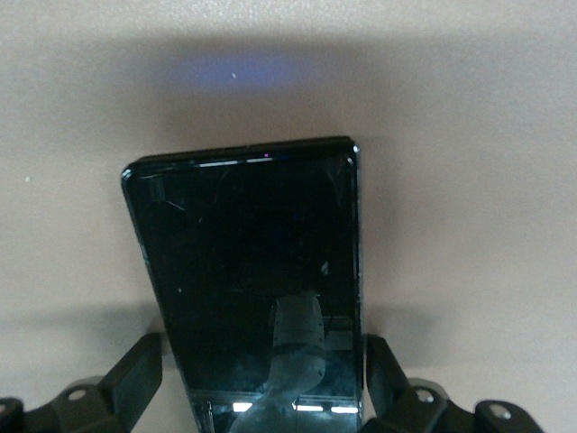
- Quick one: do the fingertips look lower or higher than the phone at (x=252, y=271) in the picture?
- lower
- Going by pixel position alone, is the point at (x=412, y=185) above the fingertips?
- yes
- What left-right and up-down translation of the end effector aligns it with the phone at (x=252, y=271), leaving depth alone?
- left 0.2 cm, up 4.7 cm
